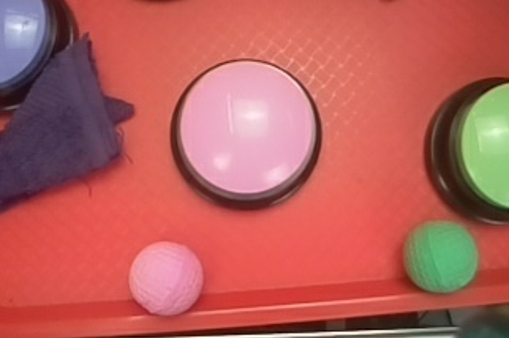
Do you know how wide the pink button is, in cm? Just the number. Answer: 7.9
From where this photo was taken, how far away is the red tray, in cm? Just the number. Answer: 30.5
Quick one: is the green ball at pixel (440, 256) under 9 cm wide? Yes or no? Answer: Yes.
How far off is the dark blue cloth from whoever took this picture, in cm? Just the number. Answer: 29.6
Width of the pink ball at pixel (166, 280) please. Give it in cm. Just the number. Answer: 4.1
how far away is the pink button at pixel (244, 128) from the red tray at pixel (294, 296)
Give it in cm. Just the number. Answer: 10.1
